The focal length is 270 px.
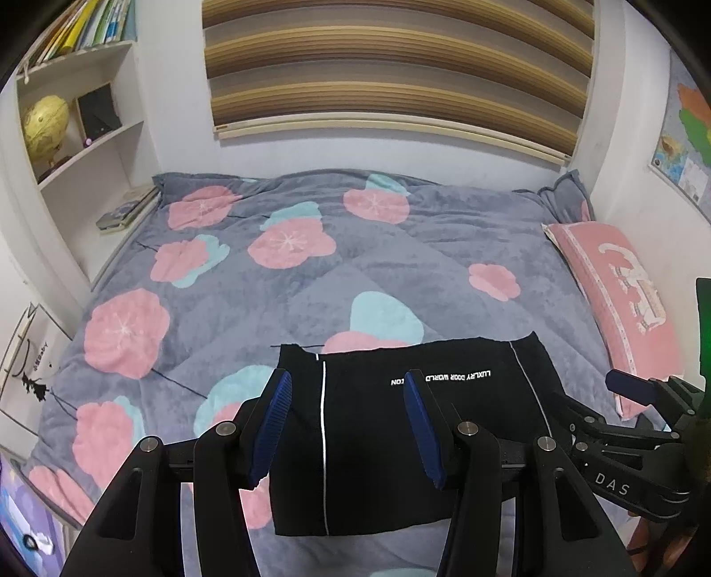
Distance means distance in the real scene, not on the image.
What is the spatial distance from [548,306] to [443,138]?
0.650 meters

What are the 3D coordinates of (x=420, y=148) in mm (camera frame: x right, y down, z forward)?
(241, -537, 834)

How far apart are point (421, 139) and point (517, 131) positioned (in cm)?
37.0

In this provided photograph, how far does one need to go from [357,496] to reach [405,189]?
894 mm

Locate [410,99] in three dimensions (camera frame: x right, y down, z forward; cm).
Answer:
(18.4, -63.7, 68.0)

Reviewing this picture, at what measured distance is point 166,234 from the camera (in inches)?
29.60

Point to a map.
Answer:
(685, 147)

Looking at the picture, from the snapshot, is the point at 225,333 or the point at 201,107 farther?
the point at 201,107

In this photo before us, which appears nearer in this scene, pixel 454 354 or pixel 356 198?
pixel 454 354

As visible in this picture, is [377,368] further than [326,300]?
No

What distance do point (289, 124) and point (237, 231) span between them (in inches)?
15.47

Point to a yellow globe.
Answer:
(45, 129)

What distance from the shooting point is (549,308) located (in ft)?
1.936

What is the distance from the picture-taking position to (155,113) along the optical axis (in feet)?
2.078

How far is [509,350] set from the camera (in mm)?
461

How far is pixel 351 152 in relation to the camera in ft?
2.827

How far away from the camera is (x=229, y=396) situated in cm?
44.2

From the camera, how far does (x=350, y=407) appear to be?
0.389 m

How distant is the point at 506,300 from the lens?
61.5 centimetres
